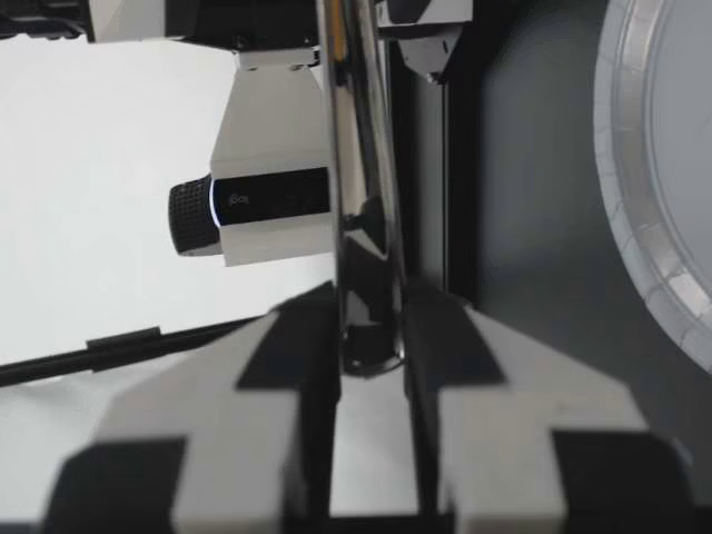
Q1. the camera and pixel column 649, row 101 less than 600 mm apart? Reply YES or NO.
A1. YES.

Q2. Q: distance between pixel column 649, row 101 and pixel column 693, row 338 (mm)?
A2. Approximately 133 mm.

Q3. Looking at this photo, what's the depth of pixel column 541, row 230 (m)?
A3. Approximately 0.552 m.

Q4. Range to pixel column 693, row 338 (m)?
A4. Approximately 0.381 m.

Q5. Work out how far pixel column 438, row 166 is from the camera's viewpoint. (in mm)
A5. Approximately 722 mm.

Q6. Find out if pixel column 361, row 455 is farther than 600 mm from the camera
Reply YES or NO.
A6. YES.

